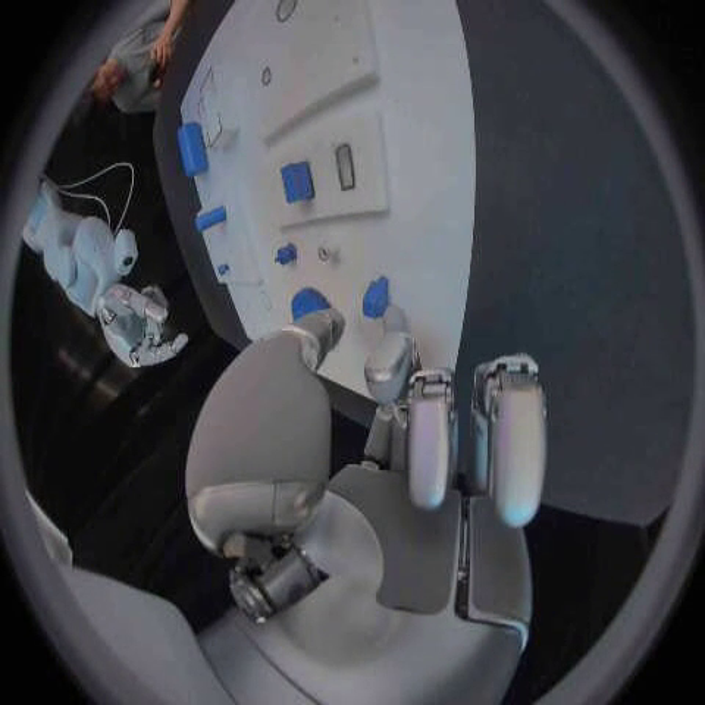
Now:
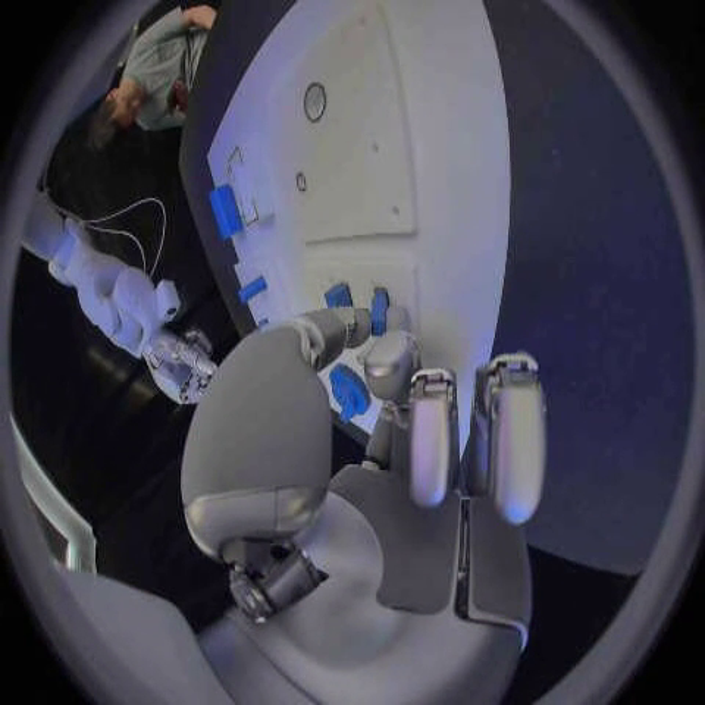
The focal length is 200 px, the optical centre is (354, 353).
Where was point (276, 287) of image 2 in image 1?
[235, 213]
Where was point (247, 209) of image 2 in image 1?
[212, 127]
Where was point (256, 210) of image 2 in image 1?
[220, 123]
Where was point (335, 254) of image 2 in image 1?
[295, 139]
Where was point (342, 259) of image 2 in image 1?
[303, 140]
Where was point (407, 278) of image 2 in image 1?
[370, 130]
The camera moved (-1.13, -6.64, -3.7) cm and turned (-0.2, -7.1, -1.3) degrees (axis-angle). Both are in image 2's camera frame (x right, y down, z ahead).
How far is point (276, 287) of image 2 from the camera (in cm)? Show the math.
In image 1: (235, 213)
Lens distortion: too large to triangulate
Estimated depth ≈ 24.2 cm
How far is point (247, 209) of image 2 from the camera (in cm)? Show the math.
In image 1: (212, 127)
Lens distortion: too large to triangulate
Estimated depth ≈ 17.6 cm
